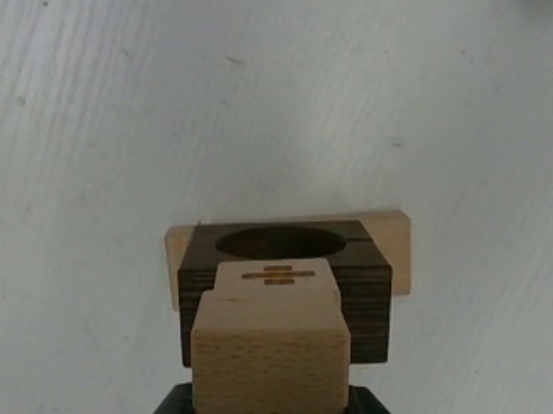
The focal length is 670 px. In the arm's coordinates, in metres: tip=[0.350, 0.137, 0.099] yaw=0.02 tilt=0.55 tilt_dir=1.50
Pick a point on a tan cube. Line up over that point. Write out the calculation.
Tan cube: pixel (271, 341)
Spot straight below the gripper: (276, 382)
Offset right in the picture ~ -0.002 m
Offset up in the picture ~ 0.017 m
Picture right, in the arm's axes = (cos(yaw), sin(yaw)) = (cos(0.02), sin(0.02)) = (1.000, 0.020)
Picture up, in the arm's axes = (-sin(yaw), cos(yaw)) = (-0.020, 1.000)
Move = offset right * picture right + offset up * picture up = -0.002 * (1.000, 0.020) + 0.017 * (-0.020, 1.000) = (-0.002, 0.017) m
New position = tip + move = (0.350, 0.137) + (-0.002, 0.017) = (0.348, 0.154) m
Length of the move = sqrt((-0.002)**2 + 0.017**2) = 0.017 m
Lined up before moving (within 0.02 m)? 0.017 < 0.02, so yes
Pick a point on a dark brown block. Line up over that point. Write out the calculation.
Dark brown block: pixel (342, 241)
Spot straight below the gripper: (276, 382)
Offset right in the picture ~ 0.024 m
Offset up in the picture ~ 0.014 m
Picture right, in the arm's axes = (cos(yaw), sin(yaw)) = (cos(0.02), sin(0.02)) = (1.000, 0.020)
Picture up, in the arm's axes = (-sin(yaw), cos(yaw)) = (-0.020, 1.000)
Move = offset right * picture right + offset up * picture up = 0.024 * (1.000, 0.020) + 0.014 * (-0.020, 1.000) = (0.024, 0.014) m
New position = tip + move = (0.350, 0.137) + (0.024, 0.014) = (0.374, 0.151) m
Length of the move = sqrt(0.024**2 + 0.014**2) = 0.028 m
Lined up before moving (within 0.02 m)? 0.028 >= 0.02, so no
